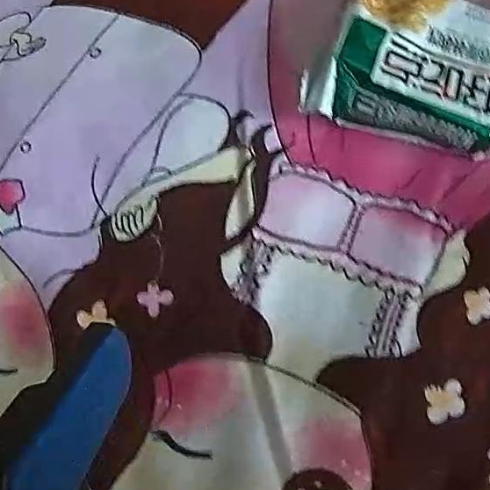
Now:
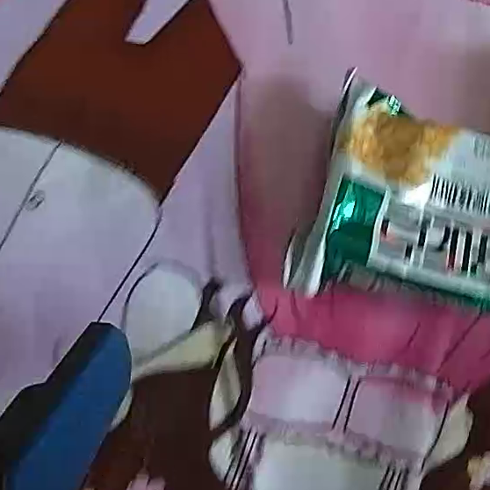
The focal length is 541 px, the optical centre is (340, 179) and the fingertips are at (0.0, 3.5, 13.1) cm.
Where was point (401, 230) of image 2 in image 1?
[401, 61]
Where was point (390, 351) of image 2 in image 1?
[393, 186]
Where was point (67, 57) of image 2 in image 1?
out of view
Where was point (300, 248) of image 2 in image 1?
[315, 72]
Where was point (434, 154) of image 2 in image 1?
[431, 11]
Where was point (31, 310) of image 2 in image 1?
[76, 135]
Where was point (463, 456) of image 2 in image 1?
[460, 287]
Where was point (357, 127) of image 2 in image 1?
out of view
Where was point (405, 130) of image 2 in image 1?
out of view
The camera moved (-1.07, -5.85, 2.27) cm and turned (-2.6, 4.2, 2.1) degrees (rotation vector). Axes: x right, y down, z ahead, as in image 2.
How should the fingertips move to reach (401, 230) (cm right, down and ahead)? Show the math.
Same point in image 1: (401, 61)
Lens distortion: small
Corrected for the turn = (401, 61) rotated by (2.6, -4.2, -2.1) degrees = (357, 34)
Parallax in y = 34 - 230 = -196 px
Pixels from centre = 34 - 179 = -145 px
Depth = (focal length * move down - pixels from centre * move ahead) / parallax = (541 * (-5.85) - (-145) * 2.27) / (-196) = (-3164.85 - (-329.15)) / (-196) = -2835.7 / (-196) = 14.5 cm
Right of the camera = (x - centre x) * depth / focal length = (401 - 340) * 14.5 / 541 = 1.6 cm
Down from the camera = (y - centre y) * depth / focal length = (230 - 179) * 14.5 / 541 = 1.4 cm
Offset = (right, down, depth) - fingertips = (1.6, 1.4, 14.5) - (0.0, 3.5, 13.1) = (1.6, -2.1, 1.4) cm
Between the fingers? no
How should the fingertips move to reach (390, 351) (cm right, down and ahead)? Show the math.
Same point in image 1: (393, 186)
Lens distortion: small
Corrected for the turn = (393, 186) rotated by (2.6, -4.2, -2.1) degrees = (353, 160)
Parallax in y = 160 - 351 = -191 px
Pixels from centre = 160 - 179 = -19 px
Depth = (focal length * move down - pixels from centre * move ahead) / parallax = (541 * (-5.85) - (-19) * 2.27) / (-191) = (-3164.85 - (-43.13)) / (-191) = -3121.72 / (-191) = 16.3 cm
Right of the camera: about 1.6 cm
Down from the camera: about 5.4 cm
Offset = (right, down, depth) - fingertips = (1.6, 5.4, 16.3) - (0.0, 3.5, 13.1) = (1.6, 1.9, 3.2) cm
Between the fingers? no
